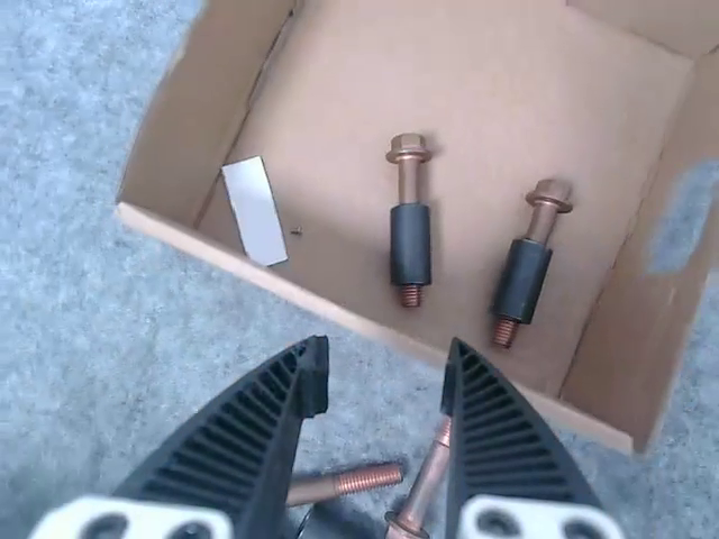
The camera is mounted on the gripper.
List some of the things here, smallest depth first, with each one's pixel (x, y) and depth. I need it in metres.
1. copper bolt: [407, 523]; 0.209 m
2. black rubber sleeve: [519, 288]; 0.214 m
3. copper bolt: [328, 486]; 0.214 m
4. black rubber sleeve: [410, 255]; 0.218 m
5. copper bolt: [551, 198]; 0.220 m
6. copper bolt: [408, 151]; 0.223 m
7. white paper strip: [252, 202]; 0.231 m
8. cardboard box: [510, 94]; 0.238 m

